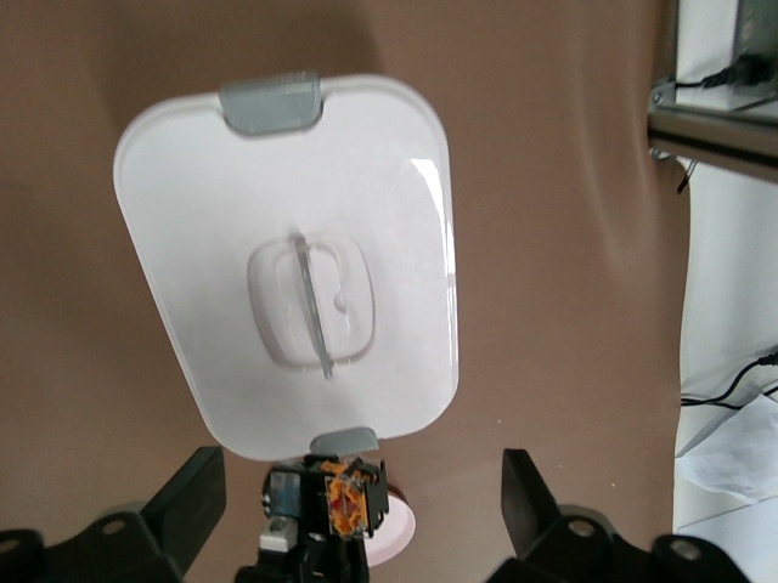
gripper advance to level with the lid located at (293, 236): 20.0 cm
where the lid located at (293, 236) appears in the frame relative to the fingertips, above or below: above
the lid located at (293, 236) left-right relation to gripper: left
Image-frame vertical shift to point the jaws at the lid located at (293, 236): up
